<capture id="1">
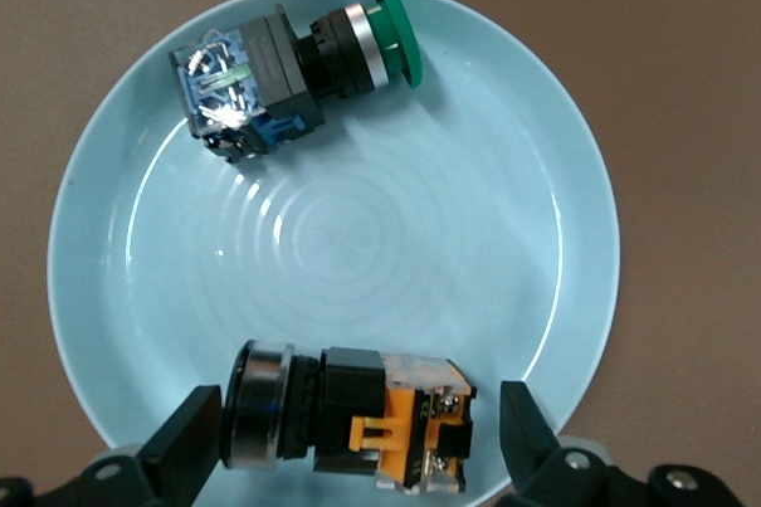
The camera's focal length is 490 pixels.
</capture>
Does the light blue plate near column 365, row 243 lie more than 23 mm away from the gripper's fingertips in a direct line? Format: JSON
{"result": true}

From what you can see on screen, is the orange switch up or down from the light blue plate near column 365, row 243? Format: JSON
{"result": "down"}

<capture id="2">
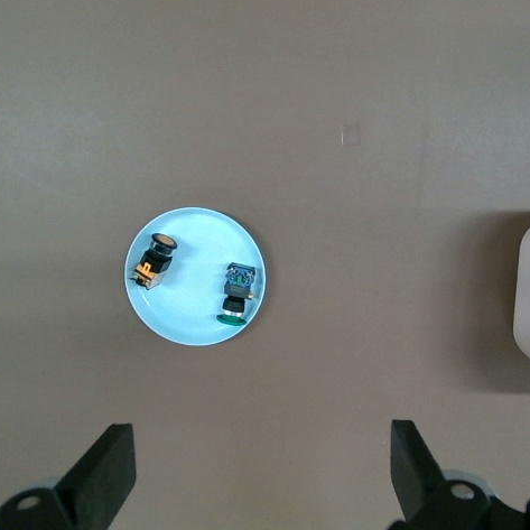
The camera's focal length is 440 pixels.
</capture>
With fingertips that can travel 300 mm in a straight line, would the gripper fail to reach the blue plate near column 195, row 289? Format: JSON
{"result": true}

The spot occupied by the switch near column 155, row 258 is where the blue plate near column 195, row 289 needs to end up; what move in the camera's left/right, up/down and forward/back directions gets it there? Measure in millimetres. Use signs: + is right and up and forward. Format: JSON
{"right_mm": -42, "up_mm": 42, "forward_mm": -43}

